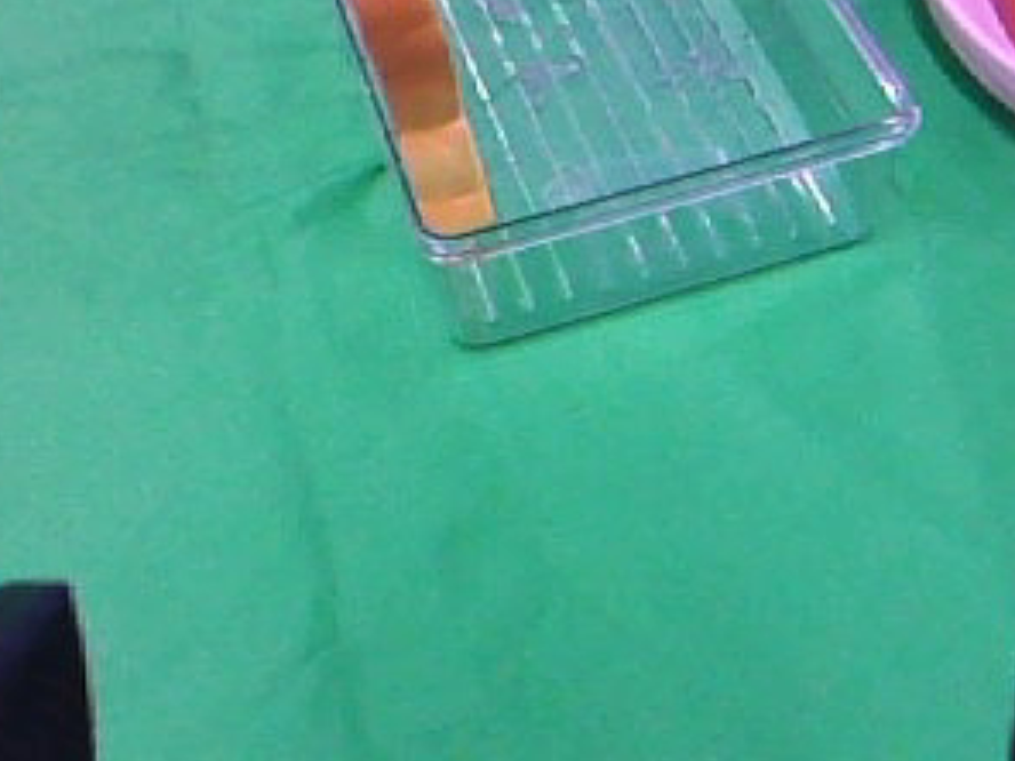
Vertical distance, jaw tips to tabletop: 0.243 m.
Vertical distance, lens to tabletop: 0.355 m.
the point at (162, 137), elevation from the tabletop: 0.000 m.
